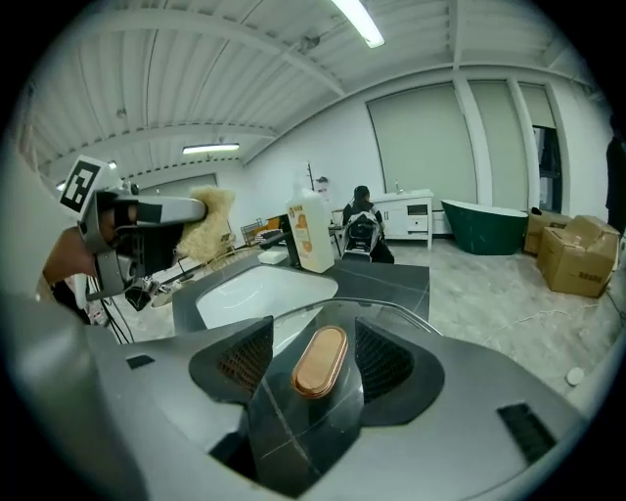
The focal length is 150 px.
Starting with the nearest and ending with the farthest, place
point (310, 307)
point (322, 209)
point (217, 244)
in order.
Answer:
1. point (217, 244)
2. point (310, 307)
3. point (322, 209)

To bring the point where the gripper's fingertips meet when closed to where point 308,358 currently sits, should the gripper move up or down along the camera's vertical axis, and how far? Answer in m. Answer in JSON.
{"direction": "down", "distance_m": 0.052}

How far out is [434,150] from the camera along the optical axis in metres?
1.687

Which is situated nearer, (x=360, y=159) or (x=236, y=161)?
(x=360, y=159)

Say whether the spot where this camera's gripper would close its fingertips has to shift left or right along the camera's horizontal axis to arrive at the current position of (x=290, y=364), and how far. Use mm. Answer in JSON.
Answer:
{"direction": "left", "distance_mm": 24}

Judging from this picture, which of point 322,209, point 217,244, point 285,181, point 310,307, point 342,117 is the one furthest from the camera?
point 285,181

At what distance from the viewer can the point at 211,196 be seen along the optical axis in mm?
151

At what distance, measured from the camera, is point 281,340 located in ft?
0.724

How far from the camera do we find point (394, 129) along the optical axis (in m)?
1.931

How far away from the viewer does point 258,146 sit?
364.9cm

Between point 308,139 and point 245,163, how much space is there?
271.9 centimetres

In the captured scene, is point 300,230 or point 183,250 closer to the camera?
point 183,250

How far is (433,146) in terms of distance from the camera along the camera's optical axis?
1.670 meters

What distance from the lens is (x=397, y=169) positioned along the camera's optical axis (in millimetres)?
2192

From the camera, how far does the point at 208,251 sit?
5.40 inches

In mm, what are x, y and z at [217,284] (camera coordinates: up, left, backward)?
(-142, 372, -516)

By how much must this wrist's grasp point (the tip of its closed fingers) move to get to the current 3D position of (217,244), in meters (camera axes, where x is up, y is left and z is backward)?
(0.057, 0.096, -0.038)

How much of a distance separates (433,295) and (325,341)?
1483 mm

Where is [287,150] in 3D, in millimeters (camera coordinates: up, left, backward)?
(2472, 636, -3306)

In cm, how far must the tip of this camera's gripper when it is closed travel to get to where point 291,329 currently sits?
16.4

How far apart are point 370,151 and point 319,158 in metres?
1.100

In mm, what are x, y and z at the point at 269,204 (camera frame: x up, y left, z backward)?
(1346, 1334, -4409)

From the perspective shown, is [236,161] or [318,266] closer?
[318,266]

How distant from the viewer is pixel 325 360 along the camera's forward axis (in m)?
0.117

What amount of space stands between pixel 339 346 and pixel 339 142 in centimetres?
330.6

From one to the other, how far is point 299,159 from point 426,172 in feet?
8.769

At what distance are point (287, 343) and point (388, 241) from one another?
8.571 ft
